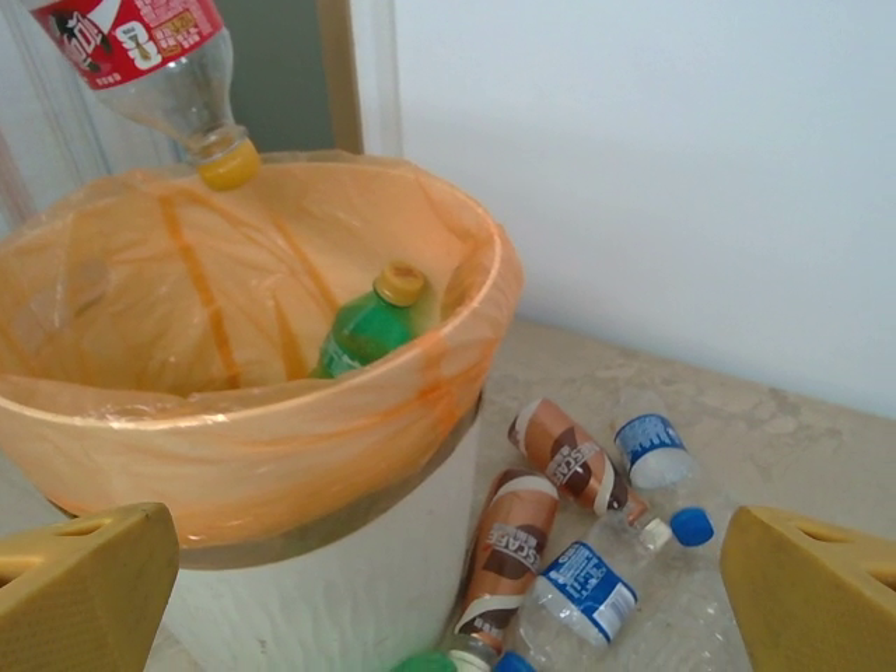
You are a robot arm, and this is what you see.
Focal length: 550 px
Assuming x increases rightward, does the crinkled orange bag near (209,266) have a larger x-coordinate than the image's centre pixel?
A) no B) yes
A)

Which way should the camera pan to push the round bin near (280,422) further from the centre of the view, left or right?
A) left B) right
B)

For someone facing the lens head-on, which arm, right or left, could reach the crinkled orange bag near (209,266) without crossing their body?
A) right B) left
A)

